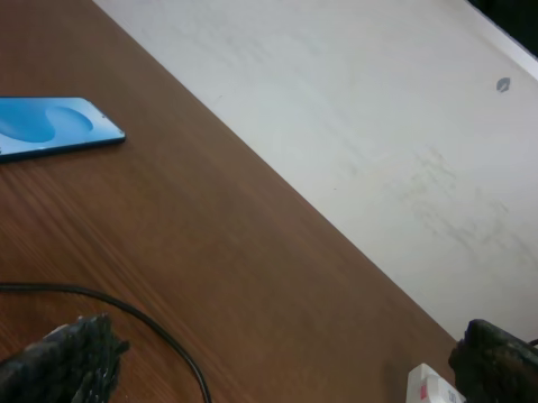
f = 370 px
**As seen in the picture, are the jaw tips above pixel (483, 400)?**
Yes.

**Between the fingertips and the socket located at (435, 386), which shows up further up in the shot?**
The fingertips.

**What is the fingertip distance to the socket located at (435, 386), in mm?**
340 mm.

